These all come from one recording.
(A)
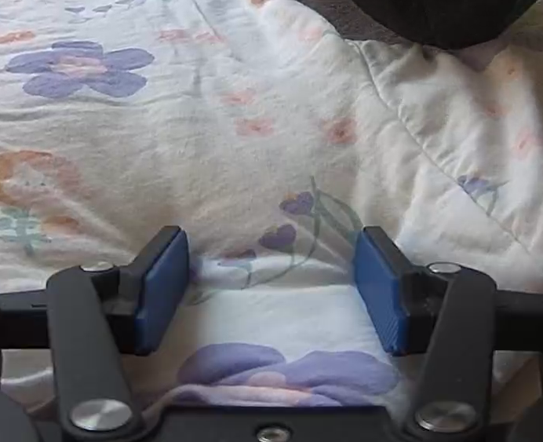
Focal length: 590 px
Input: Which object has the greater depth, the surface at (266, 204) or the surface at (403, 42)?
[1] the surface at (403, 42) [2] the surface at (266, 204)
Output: 1
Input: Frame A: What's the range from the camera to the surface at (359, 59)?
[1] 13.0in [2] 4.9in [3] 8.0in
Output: 3
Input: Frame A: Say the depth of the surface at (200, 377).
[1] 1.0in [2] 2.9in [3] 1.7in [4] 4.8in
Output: 4
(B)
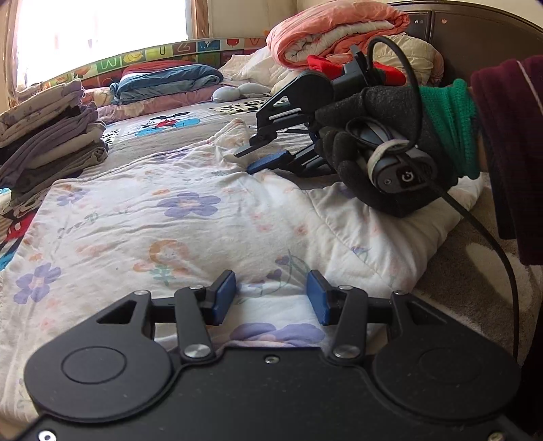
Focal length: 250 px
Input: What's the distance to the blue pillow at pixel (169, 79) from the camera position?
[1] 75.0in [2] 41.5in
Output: 2
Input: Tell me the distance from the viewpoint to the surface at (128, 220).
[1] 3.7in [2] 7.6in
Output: 2
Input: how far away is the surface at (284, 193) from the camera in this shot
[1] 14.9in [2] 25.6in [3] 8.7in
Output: 3
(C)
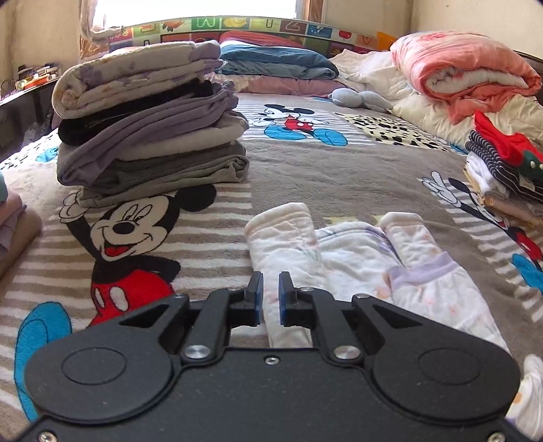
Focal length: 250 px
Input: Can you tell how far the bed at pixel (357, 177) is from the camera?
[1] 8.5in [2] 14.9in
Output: 2
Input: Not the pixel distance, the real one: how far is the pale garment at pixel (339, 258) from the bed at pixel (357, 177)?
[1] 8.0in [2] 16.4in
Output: 1
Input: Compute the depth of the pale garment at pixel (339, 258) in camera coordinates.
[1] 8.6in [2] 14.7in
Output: 1
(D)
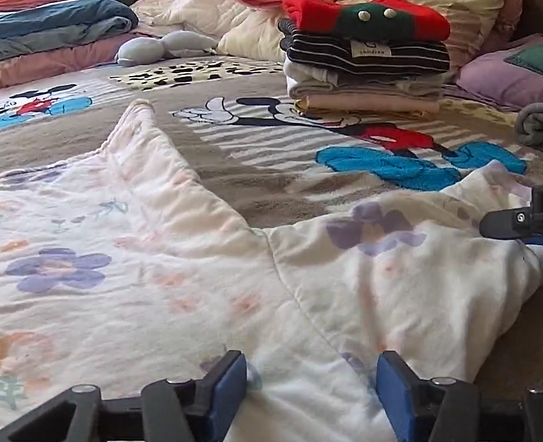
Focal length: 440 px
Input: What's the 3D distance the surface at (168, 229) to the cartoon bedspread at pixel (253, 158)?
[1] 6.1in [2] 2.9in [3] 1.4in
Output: 1
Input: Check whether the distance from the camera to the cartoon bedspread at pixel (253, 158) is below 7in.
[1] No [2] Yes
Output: 1
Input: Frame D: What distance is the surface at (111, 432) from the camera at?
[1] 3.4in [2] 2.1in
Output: 1
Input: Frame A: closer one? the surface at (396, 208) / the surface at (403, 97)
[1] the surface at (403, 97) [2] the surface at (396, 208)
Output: 2
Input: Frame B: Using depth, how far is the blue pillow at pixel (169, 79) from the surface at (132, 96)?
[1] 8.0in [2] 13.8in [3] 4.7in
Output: 1
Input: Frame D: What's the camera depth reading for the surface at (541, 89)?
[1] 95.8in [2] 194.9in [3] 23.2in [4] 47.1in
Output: 3
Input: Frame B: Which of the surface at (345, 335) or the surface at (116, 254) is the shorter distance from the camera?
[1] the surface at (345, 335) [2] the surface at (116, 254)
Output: 1
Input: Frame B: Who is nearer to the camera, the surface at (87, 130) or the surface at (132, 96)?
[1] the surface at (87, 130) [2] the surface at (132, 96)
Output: 1
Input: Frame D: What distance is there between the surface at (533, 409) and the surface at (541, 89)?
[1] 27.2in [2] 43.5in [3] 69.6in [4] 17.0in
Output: 1
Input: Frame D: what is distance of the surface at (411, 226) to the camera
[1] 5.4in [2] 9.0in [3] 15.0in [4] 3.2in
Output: 2
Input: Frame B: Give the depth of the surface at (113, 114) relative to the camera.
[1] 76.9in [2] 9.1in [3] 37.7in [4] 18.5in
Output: 3
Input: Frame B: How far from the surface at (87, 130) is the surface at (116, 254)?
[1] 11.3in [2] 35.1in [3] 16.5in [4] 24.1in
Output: 3
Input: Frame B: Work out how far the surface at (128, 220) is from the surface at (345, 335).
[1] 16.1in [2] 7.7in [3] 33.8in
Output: 2
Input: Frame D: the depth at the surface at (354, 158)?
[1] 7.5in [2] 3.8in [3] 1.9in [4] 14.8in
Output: 4
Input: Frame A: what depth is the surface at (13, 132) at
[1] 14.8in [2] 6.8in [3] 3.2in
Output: 2
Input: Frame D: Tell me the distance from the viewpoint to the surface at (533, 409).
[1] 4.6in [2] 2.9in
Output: 2
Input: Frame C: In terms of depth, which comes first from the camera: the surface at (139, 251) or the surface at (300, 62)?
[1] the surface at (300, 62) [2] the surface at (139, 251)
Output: 2
